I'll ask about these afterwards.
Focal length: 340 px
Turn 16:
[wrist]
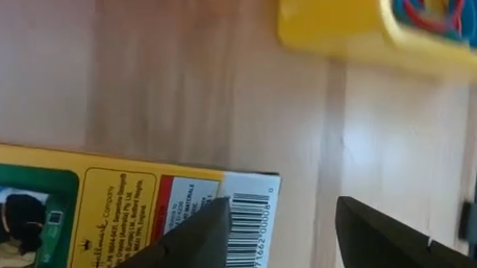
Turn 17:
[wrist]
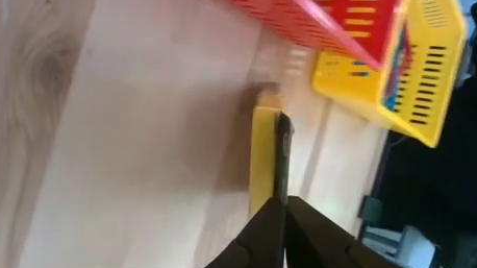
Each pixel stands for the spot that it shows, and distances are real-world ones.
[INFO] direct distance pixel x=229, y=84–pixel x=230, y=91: 0.4 cm
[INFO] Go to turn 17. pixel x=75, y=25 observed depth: 12.8 cm
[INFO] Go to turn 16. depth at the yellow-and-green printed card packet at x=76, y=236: 9.6 cm
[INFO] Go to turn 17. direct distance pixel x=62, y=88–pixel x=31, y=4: 2.9 cm
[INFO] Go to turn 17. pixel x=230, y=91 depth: 18.8 cm
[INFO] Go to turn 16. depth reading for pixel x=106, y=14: 10.1 cm
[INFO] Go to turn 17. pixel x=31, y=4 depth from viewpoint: 11.7 cm
